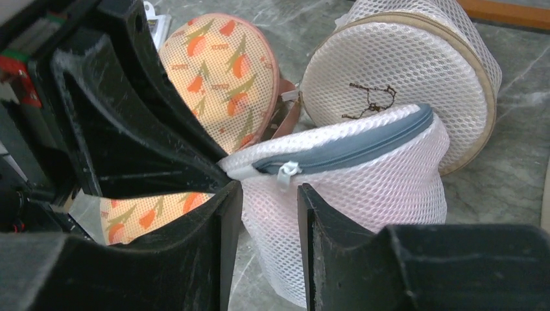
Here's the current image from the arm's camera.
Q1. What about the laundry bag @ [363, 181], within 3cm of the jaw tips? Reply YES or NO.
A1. NO

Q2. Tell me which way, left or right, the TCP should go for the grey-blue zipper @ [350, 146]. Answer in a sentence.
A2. In the photo, the grey-blue zipper @ [350, 146] is found to the right of the gripper.

